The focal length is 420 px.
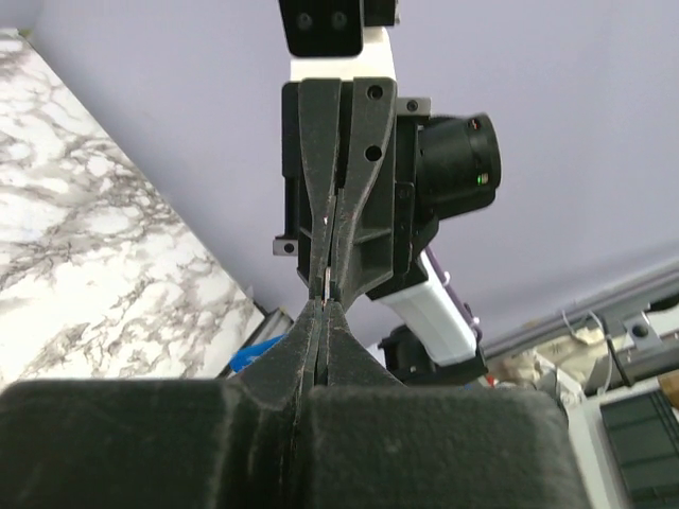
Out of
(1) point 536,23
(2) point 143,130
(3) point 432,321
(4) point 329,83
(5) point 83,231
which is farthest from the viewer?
(2) point 143,130

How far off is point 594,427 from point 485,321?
2264 millimetres

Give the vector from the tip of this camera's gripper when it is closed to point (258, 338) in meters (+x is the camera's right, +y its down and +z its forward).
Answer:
(-0.170, 0.148, 0.724)

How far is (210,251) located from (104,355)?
35.4 cm

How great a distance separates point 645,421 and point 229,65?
2.730m

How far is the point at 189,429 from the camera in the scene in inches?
1.25

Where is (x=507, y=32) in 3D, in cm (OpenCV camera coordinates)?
(24.2, -33.2, 60.1)

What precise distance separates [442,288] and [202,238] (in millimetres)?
646

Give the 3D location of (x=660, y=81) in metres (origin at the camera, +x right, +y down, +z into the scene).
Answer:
(0.444, -0.249, 0.574)

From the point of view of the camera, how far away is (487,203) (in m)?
0.336

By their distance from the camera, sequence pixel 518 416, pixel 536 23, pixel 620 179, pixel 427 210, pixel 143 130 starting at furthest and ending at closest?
pixel 143 130 → pixel 620 179 → pixel 536 23 → pixel 427 210 → pixel 518 416

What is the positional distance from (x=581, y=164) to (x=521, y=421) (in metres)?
0.732

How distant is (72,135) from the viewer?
763 mm

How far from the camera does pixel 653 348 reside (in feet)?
2.207

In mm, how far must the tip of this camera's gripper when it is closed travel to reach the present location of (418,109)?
132

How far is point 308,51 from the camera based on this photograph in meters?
0.230

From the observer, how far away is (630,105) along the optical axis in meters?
0.595

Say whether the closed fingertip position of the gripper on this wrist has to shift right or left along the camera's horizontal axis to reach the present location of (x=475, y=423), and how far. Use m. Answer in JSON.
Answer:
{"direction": "right", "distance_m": 0.016}

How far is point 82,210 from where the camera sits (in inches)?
27.79

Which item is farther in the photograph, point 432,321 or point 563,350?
point 563,350

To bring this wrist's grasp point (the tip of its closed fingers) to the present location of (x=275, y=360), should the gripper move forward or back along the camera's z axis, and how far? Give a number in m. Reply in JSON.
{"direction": "back", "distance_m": 0.058}

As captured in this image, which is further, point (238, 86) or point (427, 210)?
point (238, 86)

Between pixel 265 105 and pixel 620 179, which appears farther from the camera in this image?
pixel 265 105

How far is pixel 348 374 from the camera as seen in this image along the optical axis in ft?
0.270

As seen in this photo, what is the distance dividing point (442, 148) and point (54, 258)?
0.616 m

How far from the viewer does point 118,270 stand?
704 mm

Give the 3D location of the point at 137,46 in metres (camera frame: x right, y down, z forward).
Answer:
(-0.384, -0.400, 0.770)
